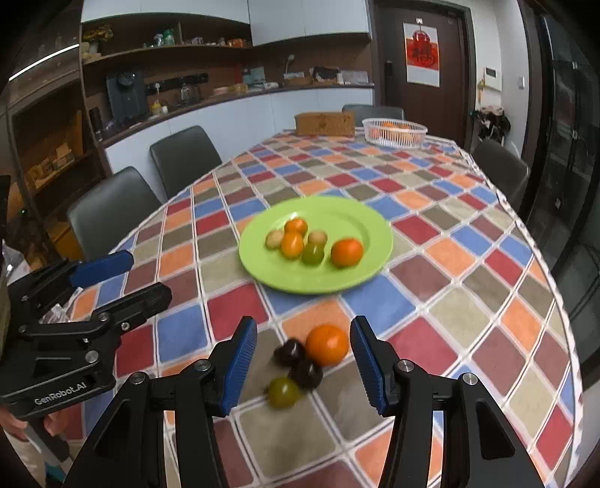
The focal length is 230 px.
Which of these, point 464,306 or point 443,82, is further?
point 443,82

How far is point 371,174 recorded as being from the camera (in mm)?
529

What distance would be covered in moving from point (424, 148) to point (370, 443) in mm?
922

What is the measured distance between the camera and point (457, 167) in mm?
574

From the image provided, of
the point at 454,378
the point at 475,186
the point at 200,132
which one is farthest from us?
the point at 200,132

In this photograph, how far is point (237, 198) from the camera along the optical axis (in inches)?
19.34

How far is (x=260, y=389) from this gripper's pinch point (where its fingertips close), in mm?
113

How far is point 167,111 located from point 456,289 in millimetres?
1784

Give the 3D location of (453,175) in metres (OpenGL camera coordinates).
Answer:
(0.426, 0.236, -0.524)

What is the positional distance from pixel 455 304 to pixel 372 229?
162 millimetres

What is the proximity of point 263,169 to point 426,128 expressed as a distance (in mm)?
636

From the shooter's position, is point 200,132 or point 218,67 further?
point 218,67

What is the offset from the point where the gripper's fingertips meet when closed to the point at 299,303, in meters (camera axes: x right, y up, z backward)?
(-0.006, -0.015, -0.135)

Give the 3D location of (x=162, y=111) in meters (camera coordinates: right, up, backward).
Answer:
(-0.937, 0.980, -1.097)

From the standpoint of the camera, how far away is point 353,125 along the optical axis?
32.87 inches

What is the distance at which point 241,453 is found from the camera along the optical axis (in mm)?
142

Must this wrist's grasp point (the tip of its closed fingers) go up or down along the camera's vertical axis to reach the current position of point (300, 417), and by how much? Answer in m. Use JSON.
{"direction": "down", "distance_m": 0.101}

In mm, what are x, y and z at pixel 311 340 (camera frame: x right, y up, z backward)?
(7, -72, -196)

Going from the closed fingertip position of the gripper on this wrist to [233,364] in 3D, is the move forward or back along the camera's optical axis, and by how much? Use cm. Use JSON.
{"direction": "back", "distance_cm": 4.7}

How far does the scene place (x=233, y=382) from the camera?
0.250 ft

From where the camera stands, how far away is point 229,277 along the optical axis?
0.306m

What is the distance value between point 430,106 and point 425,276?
2319mm

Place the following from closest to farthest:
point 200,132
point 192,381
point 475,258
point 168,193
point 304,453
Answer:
1. point 192,381
2. point 304,453
3. point 475,258
4. point 168,193
5. point 200,132

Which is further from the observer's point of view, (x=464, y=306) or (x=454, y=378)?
(x=464, y=306)

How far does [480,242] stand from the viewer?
312 mm

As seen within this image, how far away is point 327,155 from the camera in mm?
663

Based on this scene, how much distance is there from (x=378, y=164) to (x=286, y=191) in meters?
0.287
